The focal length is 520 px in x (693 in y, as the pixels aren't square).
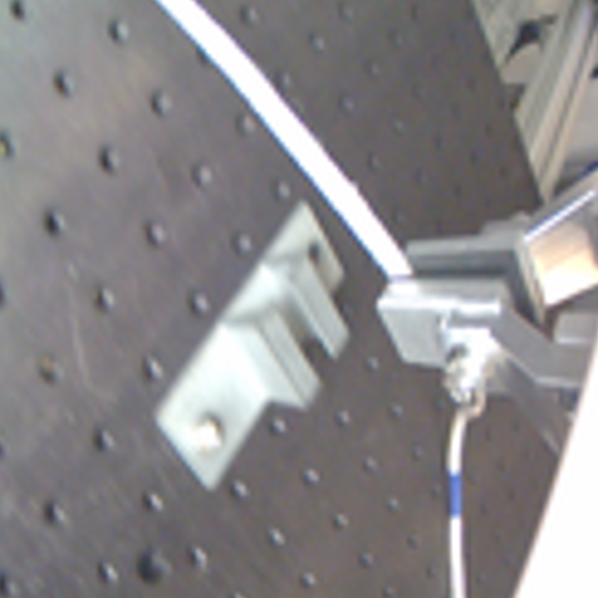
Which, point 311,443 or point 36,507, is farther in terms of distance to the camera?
point 311,443

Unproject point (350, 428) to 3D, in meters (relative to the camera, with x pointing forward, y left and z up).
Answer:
(0.234, -0.023, -0.044)

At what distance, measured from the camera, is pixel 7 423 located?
0.148 metres

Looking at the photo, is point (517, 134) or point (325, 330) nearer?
point (325, 330)

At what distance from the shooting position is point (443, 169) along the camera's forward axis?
0.280 metres

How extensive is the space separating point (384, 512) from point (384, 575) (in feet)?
0.085

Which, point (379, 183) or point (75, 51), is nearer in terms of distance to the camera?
point (75, 51)

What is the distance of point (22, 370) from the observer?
15.1 centimetres

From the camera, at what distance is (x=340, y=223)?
23.3 centimetres

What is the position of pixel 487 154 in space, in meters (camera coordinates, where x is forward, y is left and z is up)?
(0.309, -0.118, 0.068)

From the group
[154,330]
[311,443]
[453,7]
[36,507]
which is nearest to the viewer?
[36,507]

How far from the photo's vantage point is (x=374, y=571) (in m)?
0.243

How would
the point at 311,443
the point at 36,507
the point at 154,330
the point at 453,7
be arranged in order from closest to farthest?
1. the point at 36,507
2. the point at 154,330
3. the point at 311,443
4. the point at 453,7

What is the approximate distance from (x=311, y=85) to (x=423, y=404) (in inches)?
5.27

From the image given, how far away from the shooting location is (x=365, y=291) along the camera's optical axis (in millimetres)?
241

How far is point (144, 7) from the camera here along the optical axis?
0.583 ft

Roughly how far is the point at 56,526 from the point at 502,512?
0.271 metres

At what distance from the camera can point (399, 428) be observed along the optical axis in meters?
0.254

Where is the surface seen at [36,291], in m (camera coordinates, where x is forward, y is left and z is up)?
(0.155, 0.085, 0.002)

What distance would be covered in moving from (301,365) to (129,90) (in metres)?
0.096

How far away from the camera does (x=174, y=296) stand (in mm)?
185

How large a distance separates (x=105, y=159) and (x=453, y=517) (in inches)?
8.78

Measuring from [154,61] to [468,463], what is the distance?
0.767ft
